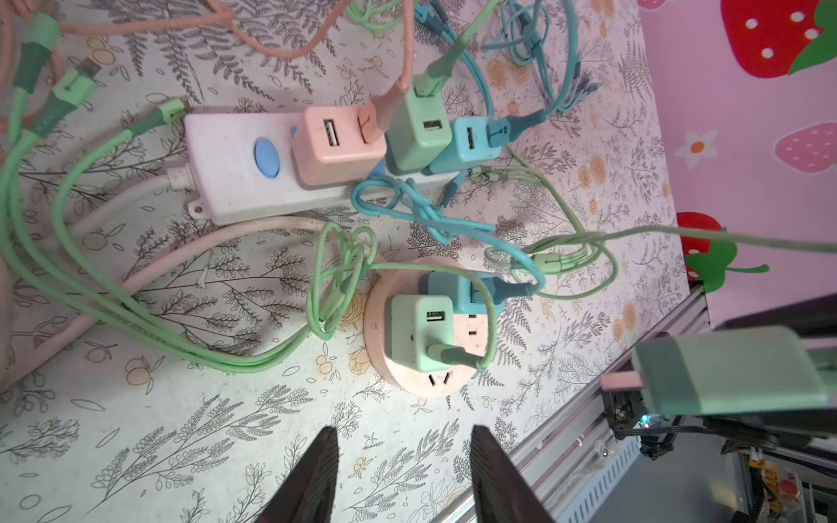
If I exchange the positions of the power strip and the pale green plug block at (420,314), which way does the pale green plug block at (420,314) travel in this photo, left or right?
left
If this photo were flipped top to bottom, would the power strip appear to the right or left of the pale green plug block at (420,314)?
left
